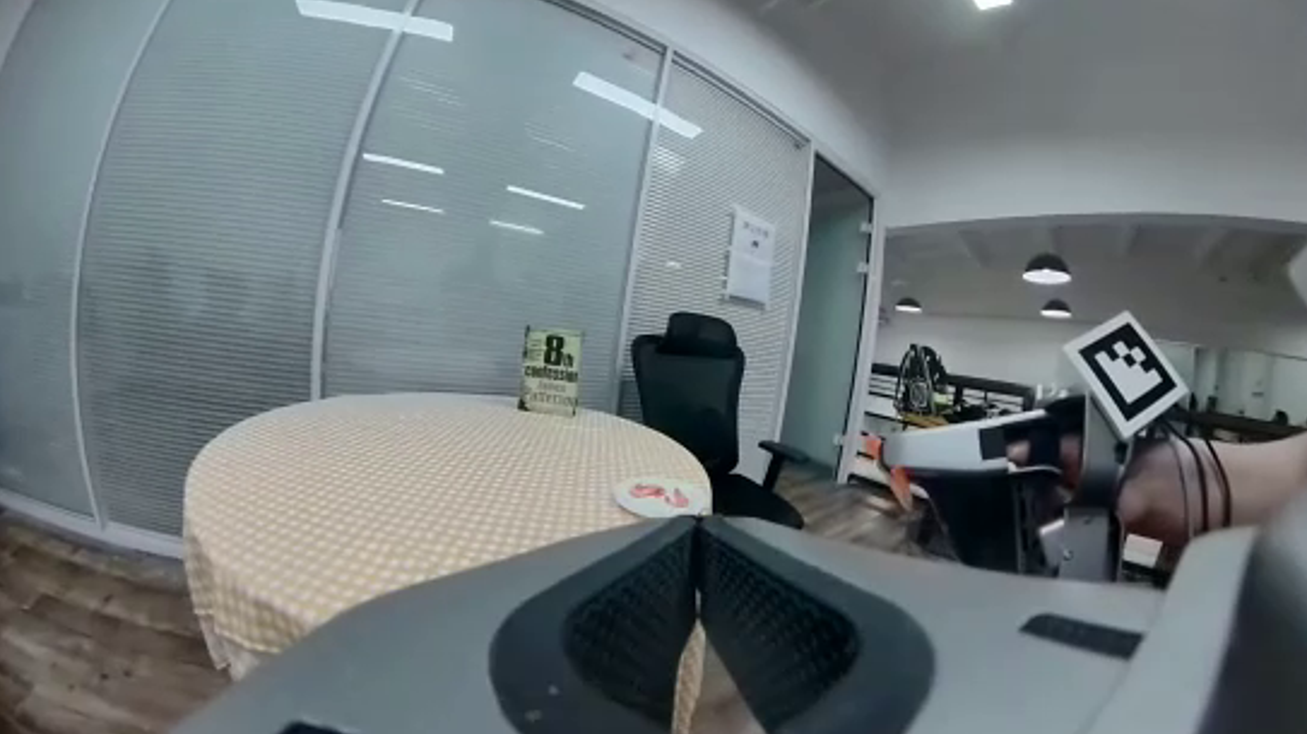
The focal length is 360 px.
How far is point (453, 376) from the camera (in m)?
1.132
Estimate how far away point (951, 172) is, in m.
2.256
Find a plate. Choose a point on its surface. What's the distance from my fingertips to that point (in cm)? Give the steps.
Where the fingertips would meet: pixel (708, 510), depth ~ 11.0 cm
Plate: pixel (643, 496), depth ~ 56.9 cm
Forward = object depth - fingertip depth = 56.9 - 11.0 = 45.9 cm
Right of the fingertips ~ -7.3 cm
Down from the fingertips ~ 19.9 cm
Total distance = sqrt(forward**2 + right**2 + down**2) = sqrt(45.9**2 + (-7.3)**2 + 19.9**2) = 50.6 cm
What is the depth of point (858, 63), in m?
2.373
